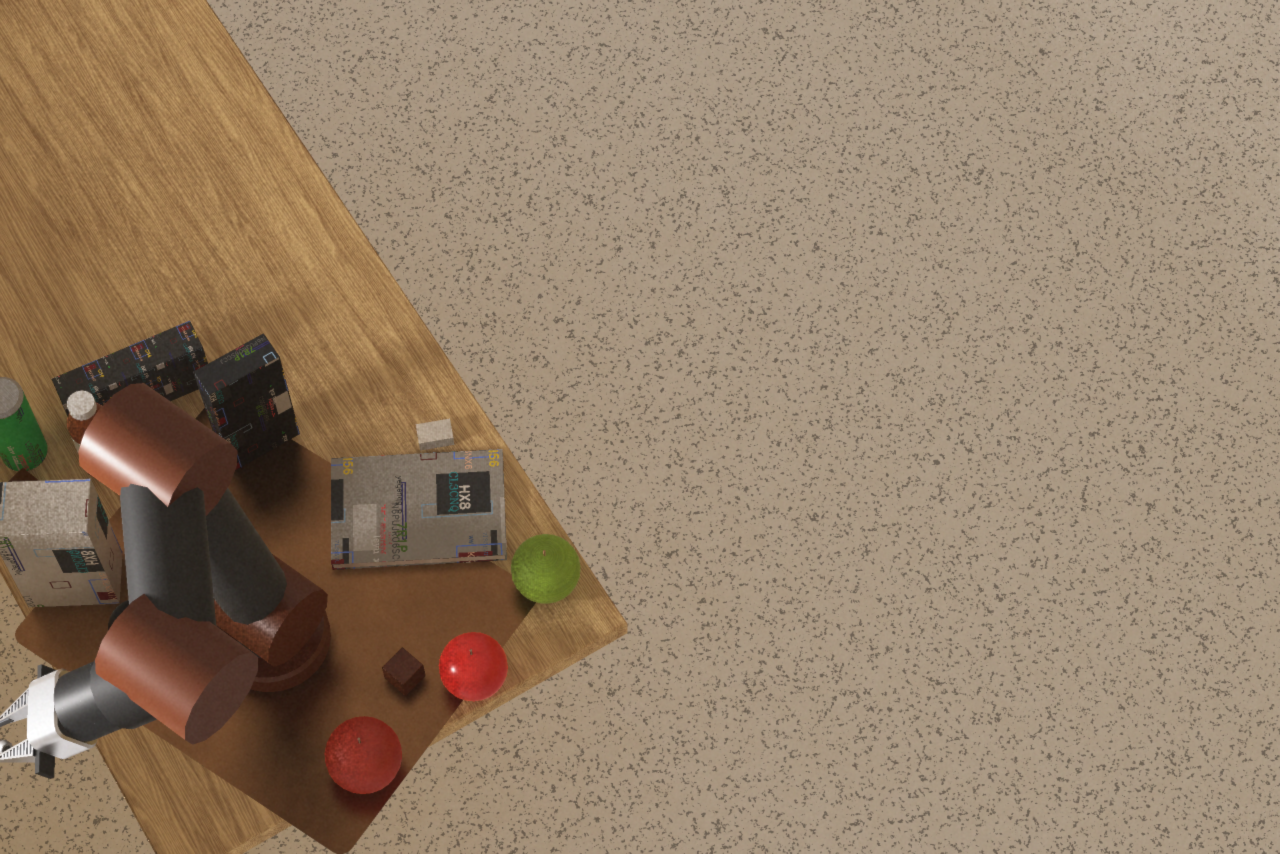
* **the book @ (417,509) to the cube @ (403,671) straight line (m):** 0.20
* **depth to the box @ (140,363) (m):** 2.82
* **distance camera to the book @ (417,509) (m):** 2.81
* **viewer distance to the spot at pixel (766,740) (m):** 3.36
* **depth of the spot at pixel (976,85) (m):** 3.87
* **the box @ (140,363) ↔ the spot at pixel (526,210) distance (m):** 1.05
